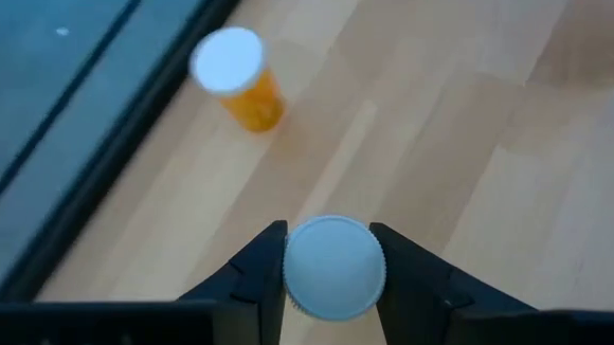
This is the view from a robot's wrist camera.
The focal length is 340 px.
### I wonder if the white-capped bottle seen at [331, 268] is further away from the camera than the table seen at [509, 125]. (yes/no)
no

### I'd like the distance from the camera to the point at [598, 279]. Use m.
about 0.194 meters

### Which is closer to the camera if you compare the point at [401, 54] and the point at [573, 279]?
the point at [573, 279]

